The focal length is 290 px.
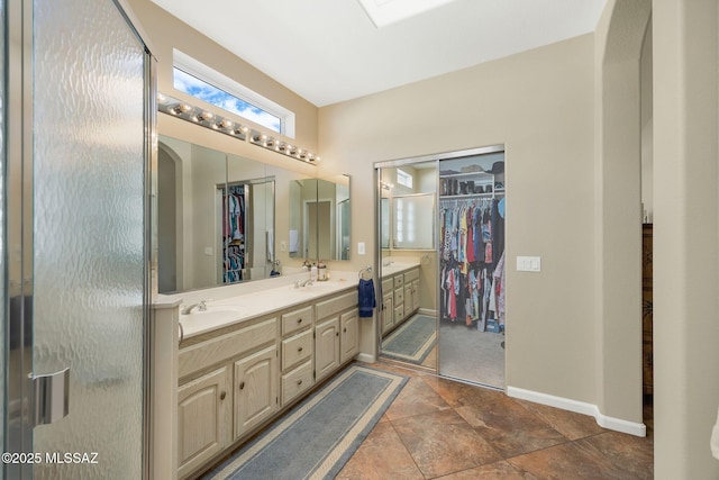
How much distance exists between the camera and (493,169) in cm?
247

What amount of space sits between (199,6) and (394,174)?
204cm

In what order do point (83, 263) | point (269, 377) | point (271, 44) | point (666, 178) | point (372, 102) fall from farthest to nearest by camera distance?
point (372, 102)
point (271, 44)
point (269, 377)
point (666, 178)
point (83, 263)

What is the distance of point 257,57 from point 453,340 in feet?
10.1

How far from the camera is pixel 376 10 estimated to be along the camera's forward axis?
1980 millimetres

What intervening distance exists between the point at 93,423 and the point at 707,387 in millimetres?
1833

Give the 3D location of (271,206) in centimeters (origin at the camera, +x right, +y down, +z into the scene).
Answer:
(-82, -32, 266)

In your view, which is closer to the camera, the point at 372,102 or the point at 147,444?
the point at 147,444

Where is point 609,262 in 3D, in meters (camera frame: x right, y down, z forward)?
(1.68, 0.15, 1.91)

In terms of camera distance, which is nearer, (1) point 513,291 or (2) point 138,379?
(2) point 138,379

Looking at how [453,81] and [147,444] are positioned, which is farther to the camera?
[453,81]

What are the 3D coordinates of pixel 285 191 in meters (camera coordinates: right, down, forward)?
(-0.73, -0.48, 2.84)

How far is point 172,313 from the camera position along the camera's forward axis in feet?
3.70

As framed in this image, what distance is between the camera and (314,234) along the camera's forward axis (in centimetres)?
312

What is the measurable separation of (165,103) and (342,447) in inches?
98.6

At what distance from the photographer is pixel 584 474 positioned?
5.13ft

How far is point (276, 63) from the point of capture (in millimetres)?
2529

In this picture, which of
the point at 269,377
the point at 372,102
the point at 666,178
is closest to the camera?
the point at 666,178

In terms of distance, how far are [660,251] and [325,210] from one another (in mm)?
2585

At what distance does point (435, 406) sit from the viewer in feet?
7.22

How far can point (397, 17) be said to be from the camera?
2.00 meters

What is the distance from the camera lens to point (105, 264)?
858 mm

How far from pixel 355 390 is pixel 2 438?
7.11ft
